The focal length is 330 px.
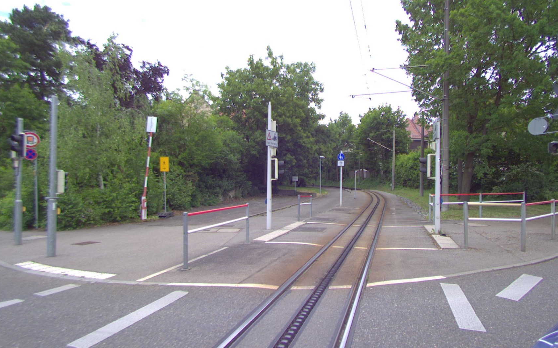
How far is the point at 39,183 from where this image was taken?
1315cm

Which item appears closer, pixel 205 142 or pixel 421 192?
pixel 205 142

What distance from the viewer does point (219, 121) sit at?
996 inches

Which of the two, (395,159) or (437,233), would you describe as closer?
(437,233)

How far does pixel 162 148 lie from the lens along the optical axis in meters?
18.0

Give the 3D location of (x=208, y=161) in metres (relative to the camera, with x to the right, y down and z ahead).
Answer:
(-4.22, -0.71, 19.72)

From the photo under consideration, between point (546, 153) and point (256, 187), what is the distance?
23440 millimetres

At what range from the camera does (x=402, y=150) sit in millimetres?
51335

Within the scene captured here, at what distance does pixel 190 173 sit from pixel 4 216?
27.0 ft

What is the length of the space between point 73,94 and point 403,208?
16042 millimetres

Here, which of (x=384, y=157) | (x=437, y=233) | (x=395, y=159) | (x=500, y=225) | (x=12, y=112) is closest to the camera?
(x=437, y=233)

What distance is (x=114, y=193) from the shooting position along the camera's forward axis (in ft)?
41.2

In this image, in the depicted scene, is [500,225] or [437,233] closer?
[437,233]

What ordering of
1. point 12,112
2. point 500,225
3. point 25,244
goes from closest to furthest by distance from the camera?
1. point 25,244
2. point 500,225
3. point 12,112

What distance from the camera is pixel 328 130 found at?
33.6 metres

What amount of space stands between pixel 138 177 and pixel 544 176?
2346cm

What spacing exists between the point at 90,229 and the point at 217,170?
12897 millimetres

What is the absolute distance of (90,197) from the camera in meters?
12.3

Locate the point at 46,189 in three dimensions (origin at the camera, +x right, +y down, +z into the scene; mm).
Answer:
(-8326, 556, 11914)

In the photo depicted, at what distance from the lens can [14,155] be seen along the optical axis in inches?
355

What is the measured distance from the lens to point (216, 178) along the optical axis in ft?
76.0

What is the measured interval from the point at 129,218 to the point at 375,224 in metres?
9.84

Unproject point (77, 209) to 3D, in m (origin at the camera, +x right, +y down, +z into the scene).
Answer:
(-7.16, 1.21, 11.80)
